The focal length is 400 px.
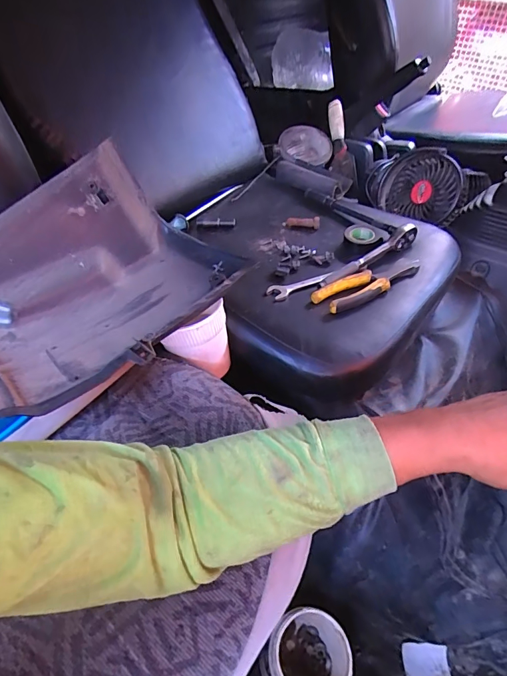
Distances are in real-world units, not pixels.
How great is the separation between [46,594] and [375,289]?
473 millimetres

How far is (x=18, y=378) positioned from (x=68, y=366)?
0.047m

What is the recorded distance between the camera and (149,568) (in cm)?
28.0

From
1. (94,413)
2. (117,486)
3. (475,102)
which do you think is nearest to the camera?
(117,486)

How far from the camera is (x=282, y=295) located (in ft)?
1.811

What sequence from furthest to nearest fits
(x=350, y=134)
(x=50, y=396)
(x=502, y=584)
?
(x=350, y=134) > (x=502, y=584) > (x=50, y=396)

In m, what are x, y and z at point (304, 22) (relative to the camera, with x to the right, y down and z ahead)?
(0.178, -1.099, 1.408)

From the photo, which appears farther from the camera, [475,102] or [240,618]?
[475,102]

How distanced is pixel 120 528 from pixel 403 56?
3.961 ft

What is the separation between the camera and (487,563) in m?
0.597

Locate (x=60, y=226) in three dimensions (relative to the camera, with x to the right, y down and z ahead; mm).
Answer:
(-225, -130, 470)

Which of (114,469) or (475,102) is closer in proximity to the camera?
(114,469)

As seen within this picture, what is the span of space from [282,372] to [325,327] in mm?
80

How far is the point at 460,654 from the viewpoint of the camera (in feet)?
1.938

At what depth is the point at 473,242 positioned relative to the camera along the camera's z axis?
736 mm

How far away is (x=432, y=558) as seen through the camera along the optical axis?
550mm

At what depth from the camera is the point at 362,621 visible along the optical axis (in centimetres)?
60.2

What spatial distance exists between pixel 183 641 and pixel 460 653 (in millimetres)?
519

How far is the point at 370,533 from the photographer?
1.720ft

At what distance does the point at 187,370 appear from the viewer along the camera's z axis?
0.458 meters

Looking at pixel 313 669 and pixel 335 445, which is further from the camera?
pixel 313 669

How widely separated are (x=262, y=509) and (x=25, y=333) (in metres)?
0.326

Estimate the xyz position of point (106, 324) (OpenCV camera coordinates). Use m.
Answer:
(-0.173, -0.016, 0.472)
